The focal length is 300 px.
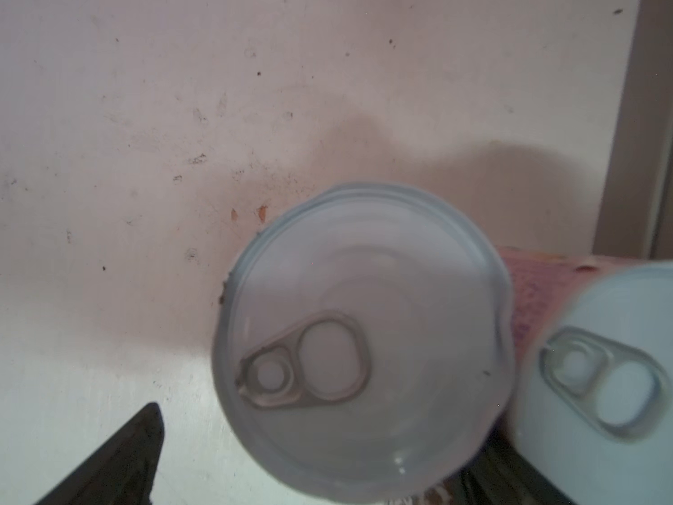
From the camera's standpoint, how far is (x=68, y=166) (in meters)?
0.116

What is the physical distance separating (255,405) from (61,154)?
0.129 metres

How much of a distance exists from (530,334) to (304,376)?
0.192 feet

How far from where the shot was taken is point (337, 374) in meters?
0.075

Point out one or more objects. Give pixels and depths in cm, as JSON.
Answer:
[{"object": "tin", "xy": [362, 340], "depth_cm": 7.5}]

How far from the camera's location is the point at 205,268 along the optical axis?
127 mm

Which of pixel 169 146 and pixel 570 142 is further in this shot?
pixel 570 142

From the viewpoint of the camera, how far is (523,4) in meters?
0.140

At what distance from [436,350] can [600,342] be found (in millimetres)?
42

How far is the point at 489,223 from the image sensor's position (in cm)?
14.3

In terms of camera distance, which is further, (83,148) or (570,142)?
(570,142)

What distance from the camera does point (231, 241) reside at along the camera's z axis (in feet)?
0.419

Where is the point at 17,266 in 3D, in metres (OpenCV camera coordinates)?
(-0.138, 0.006, 0.115)

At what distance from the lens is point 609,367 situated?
8.5 centimetres

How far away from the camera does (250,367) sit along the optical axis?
72mm

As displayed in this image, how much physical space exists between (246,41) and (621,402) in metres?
0.167

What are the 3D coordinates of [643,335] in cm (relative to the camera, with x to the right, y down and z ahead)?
(7.6, 1.9, 8.6)

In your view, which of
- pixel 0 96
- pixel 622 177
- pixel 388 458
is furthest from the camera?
pixel 622 177
